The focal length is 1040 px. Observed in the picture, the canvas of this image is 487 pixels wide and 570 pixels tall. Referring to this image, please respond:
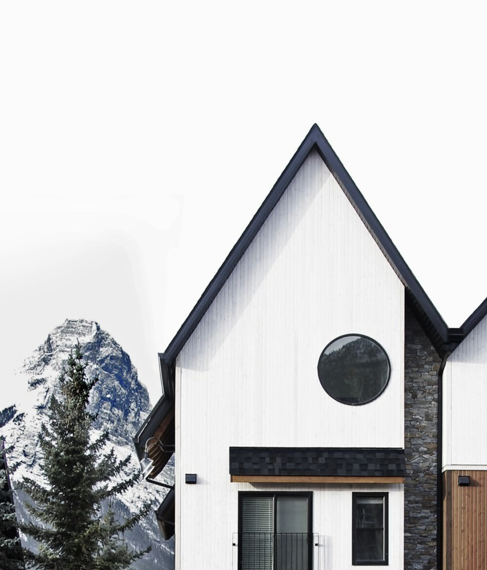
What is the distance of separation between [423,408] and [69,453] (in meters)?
8.52

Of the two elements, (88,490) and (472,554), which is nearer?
(472,554)

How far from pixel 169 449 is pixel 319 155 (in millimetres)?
6999

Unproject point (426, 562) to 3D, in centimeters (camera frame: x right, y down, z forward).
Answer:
(336, 509, 1905)

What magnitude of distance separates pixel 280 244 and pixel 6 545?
869 centimetres

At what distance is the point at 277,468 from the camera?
724 inches

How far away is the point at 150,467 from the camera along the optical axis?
23606 mm

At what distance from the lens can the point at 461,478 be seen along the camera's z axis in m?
18.7

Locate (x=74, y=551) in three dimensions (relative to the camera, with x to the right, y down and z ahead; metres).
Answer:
(-3.70, 5.84, 22.91)

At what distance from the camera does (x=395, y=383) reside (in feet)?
62.1

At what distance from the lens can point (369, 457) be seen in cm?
1855

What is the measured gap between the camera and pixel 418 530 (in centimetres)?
1909

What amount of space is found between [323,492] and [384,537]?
1.37 metres

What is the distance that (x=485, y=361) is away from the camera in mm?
19183

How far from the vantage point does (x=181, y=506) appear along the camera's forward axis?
1865 cm

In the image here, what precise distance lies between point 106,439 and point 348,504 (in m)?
8.10

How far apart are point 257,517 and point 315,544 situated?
1130 mm

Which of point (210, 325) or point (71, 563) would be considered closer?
point (210, 325)

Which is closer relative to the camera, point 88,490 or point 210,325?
point 210,325

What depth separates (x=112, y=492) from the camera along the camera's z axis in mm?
24388

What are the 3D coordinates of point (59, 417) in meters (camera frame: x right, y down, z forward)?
(-4.17, 3.01, 23.75)
